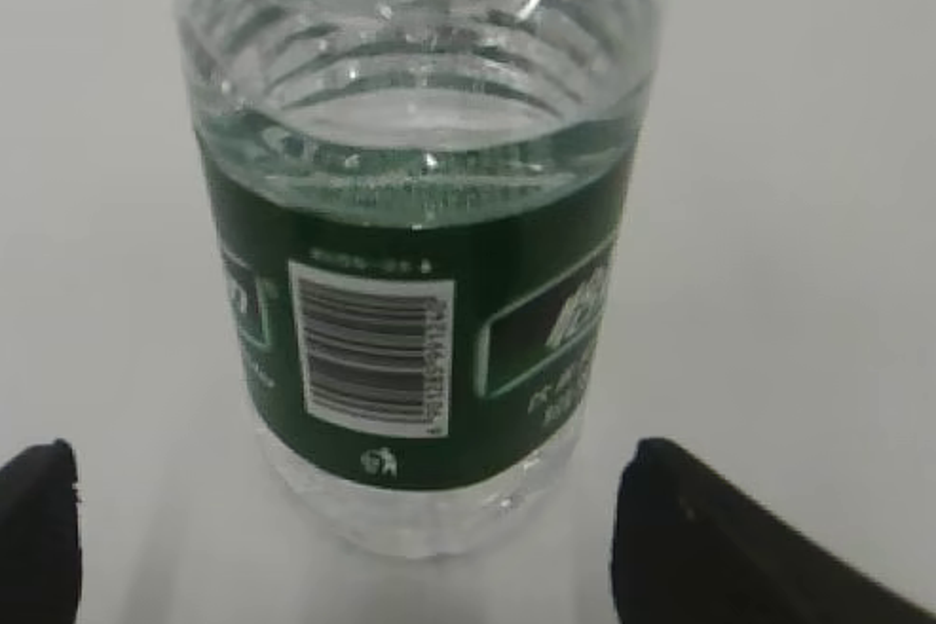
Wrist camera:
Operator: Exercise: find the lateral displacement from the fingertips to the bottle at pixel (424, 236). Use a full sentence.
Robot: To be in line with the bottle at pixel (424, 236), the fingertips should slide 0.010 m to the right.
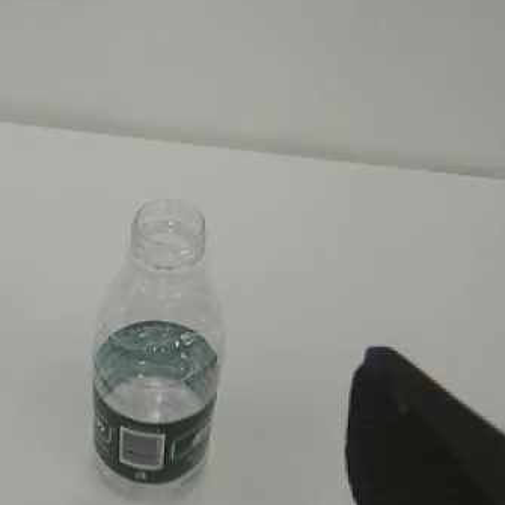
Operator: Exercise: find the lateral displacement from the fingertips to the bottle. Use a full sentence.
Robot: To be in line with the bottle, the fingertips should slide 0.004 m to the right.
